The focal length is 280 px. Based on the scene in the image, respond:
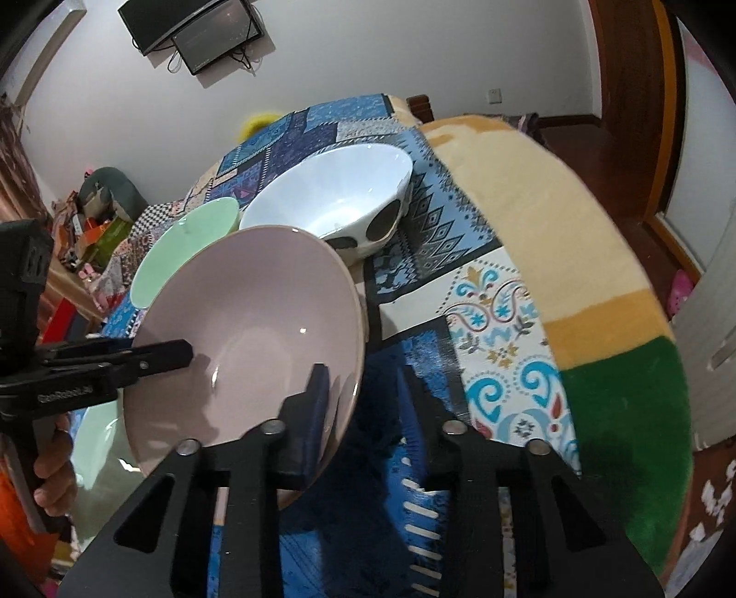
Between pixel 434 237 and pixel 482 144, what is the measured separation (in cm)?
10.5

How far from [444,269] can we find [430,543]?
14.5cm

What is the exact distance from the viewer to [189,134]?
1131 millimetres

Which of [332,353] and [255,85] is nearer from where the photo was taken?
[332,353]

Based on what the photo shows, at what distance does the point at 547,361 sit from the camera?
0.110 m

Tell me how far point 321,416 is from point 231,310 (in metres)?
0.125

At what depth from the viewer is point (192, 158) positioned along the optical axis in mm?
1247

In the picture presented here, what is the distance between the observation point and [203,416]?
0.151m

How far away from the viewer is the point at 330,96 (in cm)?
113.4

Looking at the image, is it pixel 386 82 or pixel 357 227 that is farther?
pixel 386 82

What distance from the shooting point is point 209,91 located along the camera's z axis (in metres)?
0.977

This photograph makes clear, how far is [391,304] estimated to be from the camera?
16.7 cm

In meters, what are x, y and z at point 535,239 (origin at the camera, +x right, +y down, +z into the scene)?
(0.103, -0.039, 0.141)

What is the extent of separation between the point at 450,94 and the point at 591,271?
155.4cm

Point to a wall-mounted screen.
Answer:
(193,32)

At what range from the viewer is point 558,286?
124 mm

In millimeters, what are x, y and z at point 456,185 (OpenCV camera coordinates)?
(70, -88, 185)

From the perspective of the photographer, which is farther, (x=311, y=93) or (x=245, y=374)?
(x=311, y=93)
